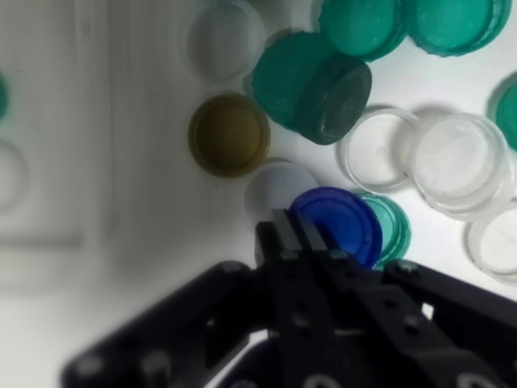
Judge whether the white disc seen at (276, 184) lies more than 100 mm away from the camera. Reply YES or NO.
YES.
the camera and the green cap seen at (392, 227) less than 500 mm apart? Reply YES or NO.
YES.
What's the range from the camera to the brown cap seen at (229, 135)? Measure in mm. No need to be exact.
214
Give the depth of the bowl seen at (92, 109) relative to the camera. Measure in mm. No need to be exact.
214
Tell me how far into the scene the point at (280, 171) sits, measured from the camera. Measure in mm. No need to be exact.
218
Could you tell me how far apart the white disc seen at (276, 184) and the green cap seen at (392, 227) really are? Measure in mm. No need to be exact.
60
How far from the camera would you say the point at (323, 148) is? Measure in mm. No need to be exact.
220
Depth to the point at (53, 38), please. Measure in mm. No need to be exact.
208
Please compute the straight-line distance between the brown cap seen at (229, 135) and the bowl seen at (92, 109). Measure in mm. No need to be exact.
71
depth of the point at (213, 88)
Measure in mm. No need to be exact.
214
